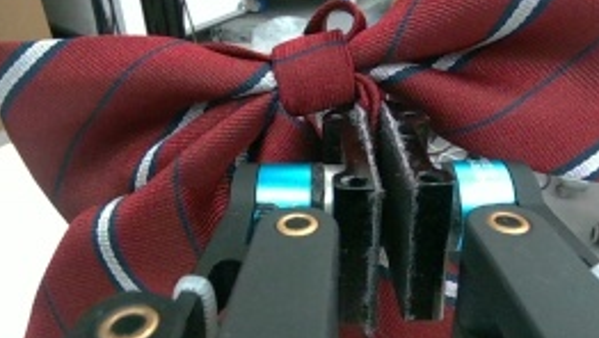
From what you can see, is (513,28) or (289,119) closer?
(513,28)

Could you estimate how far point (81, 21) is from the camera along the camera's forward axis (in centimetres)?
211.7

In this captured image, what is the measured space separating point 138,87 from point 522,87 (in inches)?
3.25

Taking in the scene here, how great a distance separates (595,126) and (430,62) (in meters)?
0.037

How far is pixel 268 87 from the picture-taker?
118mm

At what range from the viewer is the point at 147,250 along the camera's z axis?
113 millimetres

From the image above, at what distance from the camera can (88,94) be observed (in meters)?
0.111

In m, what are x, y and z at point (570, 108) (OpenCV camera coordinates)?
(0.056, -0.012, 0.099)

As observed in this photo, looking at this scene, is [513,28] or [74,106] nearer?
[513,28]

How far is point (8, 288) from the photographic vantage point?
418 millimetres

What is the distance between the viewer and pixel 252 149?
12.0cm

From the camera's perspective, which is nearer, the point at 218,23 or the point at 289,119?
the point at 289,119

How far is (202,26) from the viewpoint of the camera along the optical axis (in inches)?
91.71

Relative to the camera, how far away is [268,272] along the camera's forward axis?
63 mm

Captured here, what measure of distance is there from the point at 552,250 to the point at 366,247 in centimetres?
2.9

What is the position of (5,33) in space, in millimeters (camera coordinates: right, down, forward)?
(-990, -461, 1676)
